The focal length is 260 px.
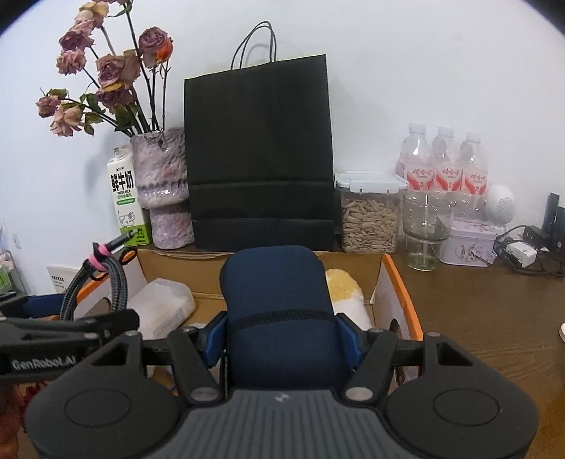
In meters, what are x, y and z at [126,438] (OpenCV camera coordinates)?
(-0.031, 0.036, 0.035)

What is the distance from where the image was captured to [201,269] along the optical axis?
32.4 cm

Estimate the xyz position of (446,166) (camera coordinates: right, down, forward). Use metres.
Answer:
(0.304, -0.165, 0.400)

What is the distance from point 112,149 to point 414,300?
770 mm

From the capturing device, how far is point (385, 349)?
0.256 ft

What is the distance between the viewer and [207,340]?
94 millimetres

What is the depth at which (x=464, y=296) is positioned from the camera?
0.993 feet

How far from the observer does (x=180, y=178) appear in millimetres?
460

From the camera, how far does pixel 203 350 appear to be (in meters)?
0.088

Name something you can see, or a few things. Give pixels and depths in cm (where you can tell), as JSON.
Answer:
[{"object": "tin", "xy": [469, 243], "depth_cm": 36.0}, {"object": "glass", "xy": [423, 230]}, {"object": "dark blue zip case", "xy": [275, 282], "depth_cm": 12.1}]

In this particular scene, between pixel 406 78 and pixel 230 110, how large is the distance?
33.9 centimetres

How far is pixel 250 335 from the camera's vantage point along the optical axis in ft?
0.346

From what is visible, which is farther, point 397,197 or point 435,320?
point 397,197

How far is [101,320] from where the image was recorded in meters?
0.129

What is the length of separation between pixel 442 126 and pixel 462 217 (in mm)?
179

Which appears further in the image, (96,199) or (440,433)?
(96,199)

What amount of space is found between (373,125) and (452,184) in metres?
0.188

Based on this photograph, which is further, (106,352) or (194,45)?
(194,45)
